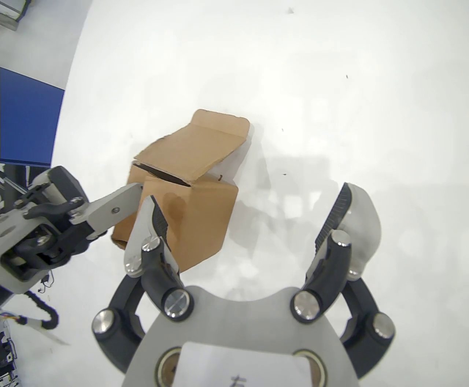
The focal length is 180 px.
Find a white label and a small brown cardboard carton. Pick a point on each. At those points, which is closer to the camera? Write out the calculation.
White label: at (202, 364), depth ≈ 4.3 cm
Small brown cardboard carton: at (189, 198), depth ≈ 13.0 cm
Compare the depths: 4.3 < 13.0
Closer to the camera: white label
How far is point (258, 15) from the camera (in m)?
0.20
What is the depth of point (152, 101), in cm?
26.0
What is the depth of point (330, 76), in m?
0.17
